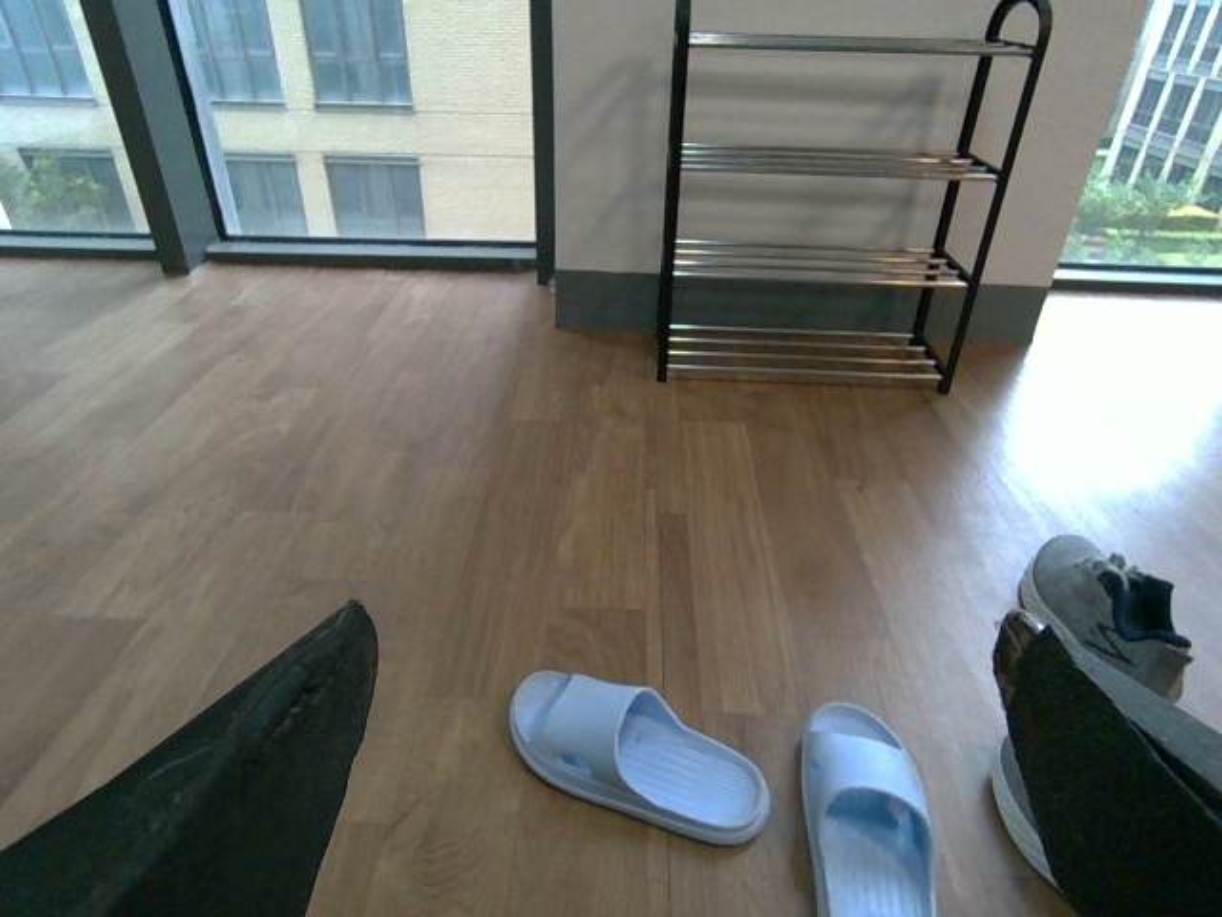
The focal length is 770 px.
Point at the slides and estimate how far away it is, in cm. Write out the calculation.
Position in the image: (638, 757)
Opposite edges: (510, 704), (768, 800)
Size in the image = sqrt((768 - 510)^2 + (800 - 704)^2) = 275 px
Physical size ≈ 23.5 cm
Distance from the camera = focal length * physical size / size in the image = 770 * 23.5 / 275 = 65.8 cm
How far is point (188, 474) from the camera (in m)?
1.029
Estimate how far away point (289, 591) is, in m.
0.826
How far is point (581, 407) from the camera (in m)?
1.201
